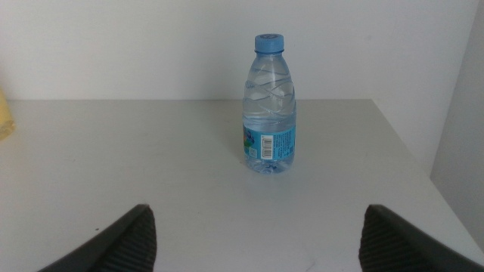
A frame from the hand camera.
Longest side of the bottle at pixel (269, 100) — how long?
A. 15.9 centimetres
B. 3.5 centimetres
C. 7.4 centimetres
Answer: A. 15.9 centimetres
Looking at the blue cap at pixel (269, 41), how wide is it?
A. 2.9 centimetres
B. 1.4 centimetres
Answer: A. 2.9 centimetres
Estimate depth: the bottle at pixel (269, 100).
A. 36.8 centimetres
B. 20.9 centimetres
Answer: A. 36.8 centimetres
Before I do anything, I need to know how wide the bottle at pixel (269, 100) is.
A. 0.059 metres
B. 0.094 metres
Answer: A. 0.059 metres
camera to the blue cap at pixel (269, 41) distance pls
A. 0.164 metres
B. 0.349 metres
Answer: B. 0.349 metres
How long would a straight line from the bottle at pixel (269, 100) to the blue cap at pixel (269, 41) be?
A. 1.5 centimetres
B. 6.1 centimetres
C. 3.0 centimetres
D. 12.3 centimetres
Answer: B. 6.1 centimetres
